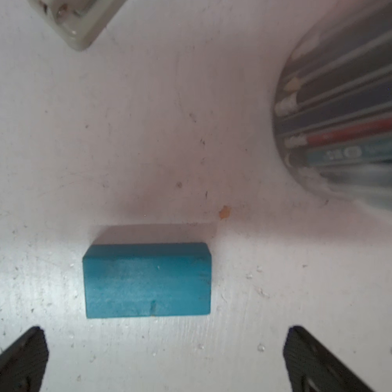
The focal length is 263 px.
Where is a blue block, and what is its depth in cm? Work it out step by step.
Position in the image: (147, 280)
Edge pixels: (84, 282), (211, 278)
Size in the image = sqrt((211 - 84)^2 + (282 - 278)^2) = 127 px
Physical size: about 5.9 cm
Depth = focal length * physical size / size in the image = 263 * 5.9 / 127 = 12.2 cm
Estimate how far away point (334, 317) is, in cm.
14.6
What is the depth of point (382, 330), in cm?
14.8
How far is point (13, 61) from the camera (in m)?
0.117
